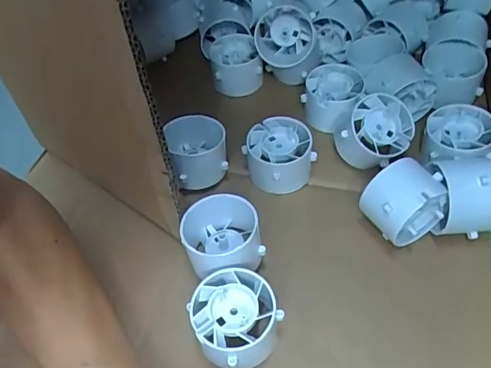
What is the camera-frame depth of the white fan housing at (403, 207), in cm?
29.5
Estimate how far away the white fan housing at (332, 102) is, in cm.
37.1
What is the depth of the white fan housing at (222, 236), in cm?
29.1
